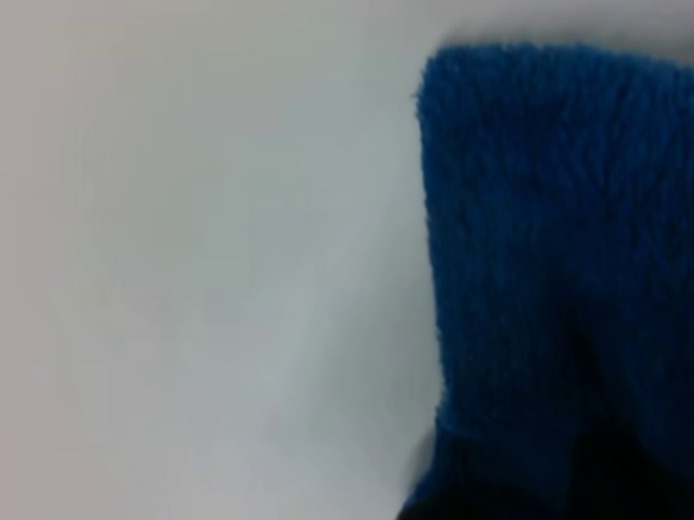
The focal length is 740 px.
Measured from the camera, the surface at (x=544, y=1) is 11.9 centimetres away.
From the viewpoint of this photo, the surface at (x=254, y=75) is 12.9 centimetres away.
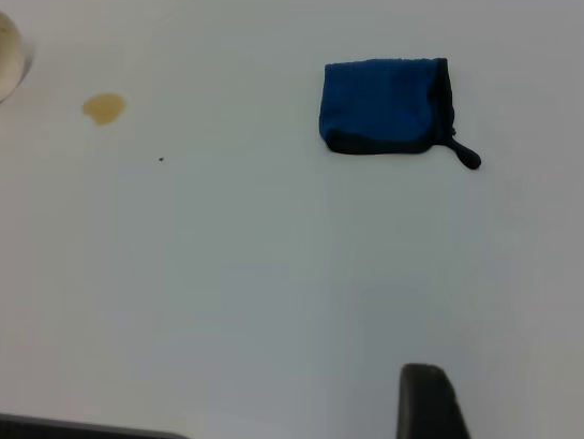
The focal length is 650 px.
Measured from the camera, the surface at (x=177, y=407) is 47.4 centimetres away.
From the viewpoint of this photo, the surface at (x=449, y=75) is 66.0 centimetres away.
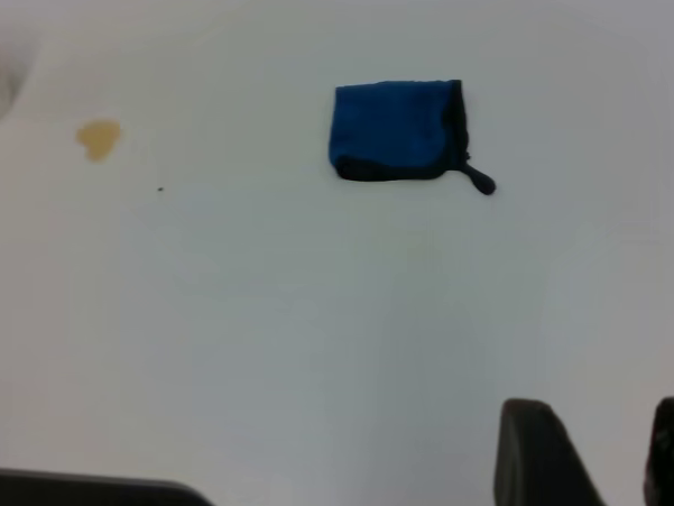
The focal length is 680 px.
Measured from the camera, the surface at (x=450, y=195) is 59.7 centimetres away.
From the viewpoint of this photo, the surface at (x=581, y=131) is 64.1 centimetres away.
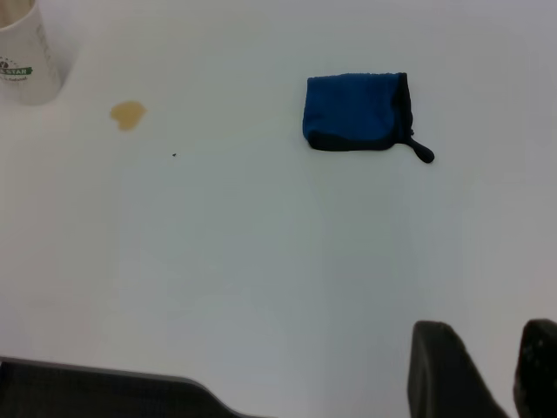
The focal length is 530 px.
Measured from the camera, the surface at (x=459, y=202) is 56.1 centimetres away.
From the viewpoint of this photo, the surface at (x=253, y=55) is 68.9 centimetres away.
